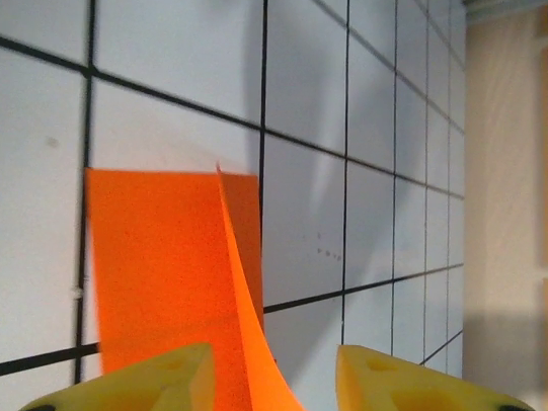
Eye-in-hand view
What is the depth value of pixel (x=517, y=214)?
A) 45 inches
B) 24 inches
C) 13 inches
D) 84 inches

B

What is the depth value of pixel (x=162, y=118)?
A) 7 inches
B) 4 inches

A

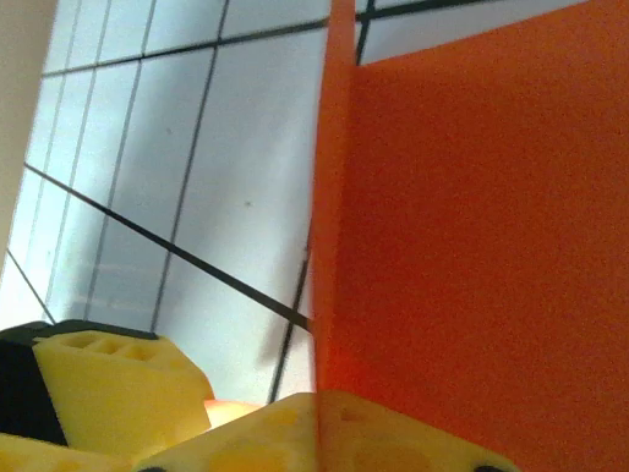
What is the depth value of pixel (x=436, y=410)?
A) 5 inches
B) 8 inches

A

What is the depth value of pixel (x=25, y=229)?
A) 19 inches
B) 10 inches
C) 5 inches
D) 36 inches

A

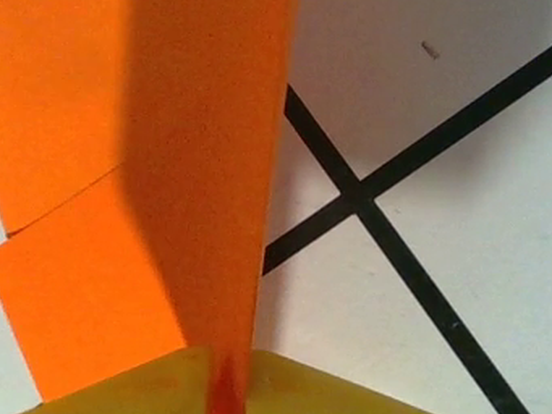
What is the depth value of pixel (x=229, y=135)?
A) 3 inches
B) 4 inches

B

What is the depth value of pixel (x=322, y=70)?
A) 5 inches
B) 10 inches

A

